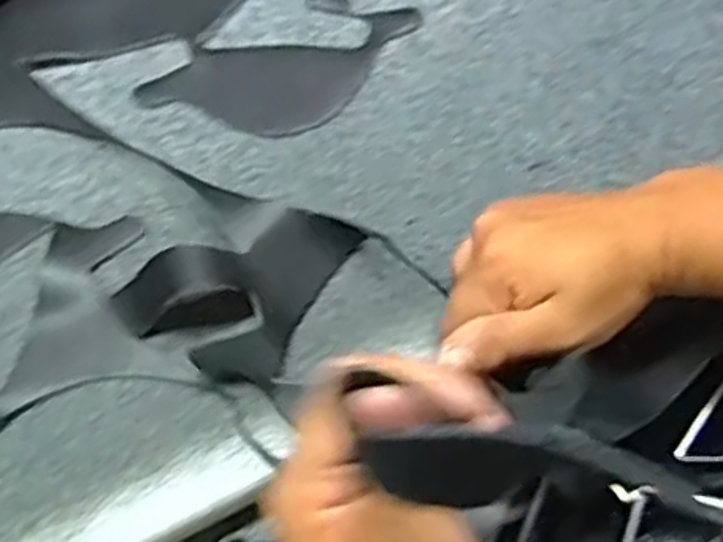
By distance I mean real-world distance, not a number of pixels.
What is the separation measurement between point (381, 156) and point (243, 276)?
107 millimetres

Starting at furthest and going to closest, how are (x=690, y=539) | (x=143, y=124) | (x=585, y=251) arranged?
(x=143, y=124), (x=690, y=539), (x=585, y=251)

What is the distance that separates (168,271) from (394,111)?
0.156 metres

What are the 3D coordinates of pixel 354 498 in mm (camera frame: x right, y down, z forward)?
(-2, 65, 272)

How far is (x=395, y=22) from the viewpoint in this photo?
0.565m

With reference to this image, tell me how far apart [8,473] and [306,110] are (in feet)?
0.815

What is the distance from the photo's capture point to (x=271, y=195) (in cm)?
53.3

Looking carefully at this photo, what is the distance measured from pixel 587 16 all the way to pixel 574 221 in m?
0.187

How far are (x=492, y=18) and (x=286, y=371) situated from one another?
0.236 meters

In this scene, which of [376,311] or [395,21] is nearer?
[376,311]

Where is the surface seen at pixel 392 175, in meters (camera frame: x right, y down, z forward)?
(0.017, -0.050, 0.532)

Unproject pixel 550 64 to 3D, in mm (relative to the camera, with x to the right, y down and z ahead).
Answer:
(105, -113, 548)

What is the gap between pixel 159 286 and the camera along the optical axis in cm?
48.3

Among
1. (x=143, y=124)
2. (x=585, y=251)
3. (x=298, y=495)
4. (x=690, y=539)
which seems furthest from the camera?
(x=143, y=124)

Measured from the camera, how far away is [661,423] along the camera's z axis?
0.470 meters

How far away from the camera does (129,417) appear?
0.489 m

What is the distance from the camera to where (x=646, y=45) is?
54.9 cm

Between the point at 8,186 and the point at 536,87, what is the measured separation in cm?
29.2

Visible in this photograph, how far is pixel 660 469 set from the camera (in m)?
0.462

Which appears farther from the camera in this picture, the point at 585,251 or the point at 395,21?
the point at 395,21

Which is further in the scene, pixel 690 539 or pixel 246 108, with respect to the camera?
pixel 246 108

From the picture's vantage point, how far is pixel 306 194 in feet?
1.742

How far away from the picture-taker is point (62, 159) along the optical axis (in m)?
0.547
